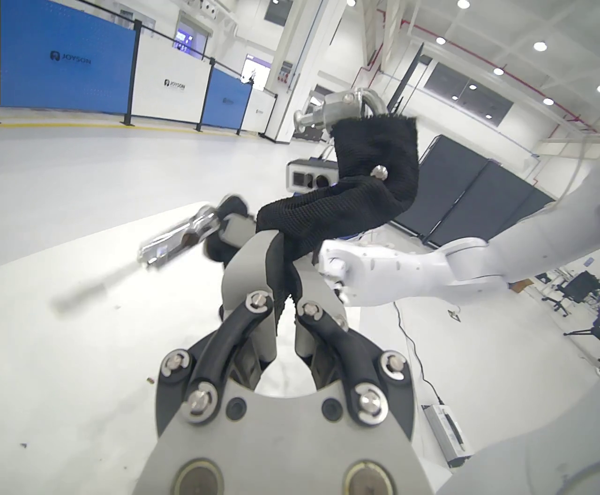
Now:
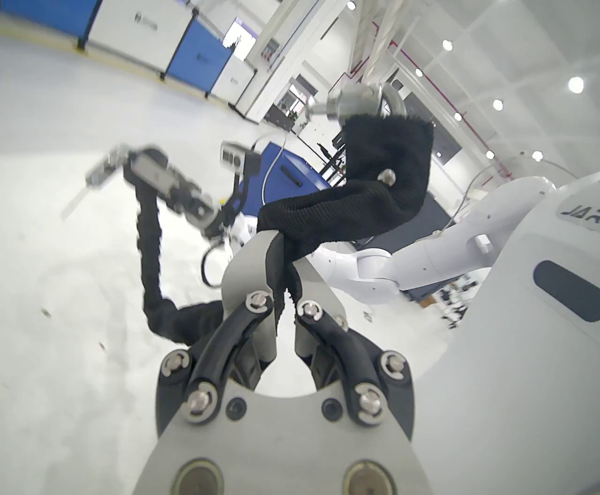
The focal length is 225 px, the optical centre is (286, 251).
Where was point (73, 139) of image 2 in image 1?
[139, 202]
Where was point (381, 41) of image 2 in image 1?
[391, 24]
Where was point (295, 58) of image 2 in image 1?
[309, 71]
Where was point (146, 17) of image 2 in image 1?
[174, 81]
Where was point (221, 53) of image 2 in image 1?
[242, 90]
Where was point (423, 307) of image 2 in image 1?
[517, 292]
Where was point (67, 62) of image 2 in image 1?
[118, 138]
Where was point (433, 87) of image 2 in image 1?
[461, 50]
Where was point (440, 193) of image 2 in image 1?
[504, 158]
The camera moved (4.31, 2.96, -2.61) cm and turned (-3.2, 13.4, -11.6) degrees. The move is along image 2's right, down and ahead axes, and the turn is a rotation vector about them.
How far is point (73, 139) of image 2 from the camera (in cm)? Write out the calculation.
Match in image 1: (139, 202)
Lens distortion: too large to triangulate
Estimated depth ~ 136.3 cm
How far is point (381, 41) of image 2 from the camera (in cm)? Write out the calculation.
Match in image 1: (391, 24)
Lens distortion: too large to triangulate
Estimated depth ~ 570.5 cm
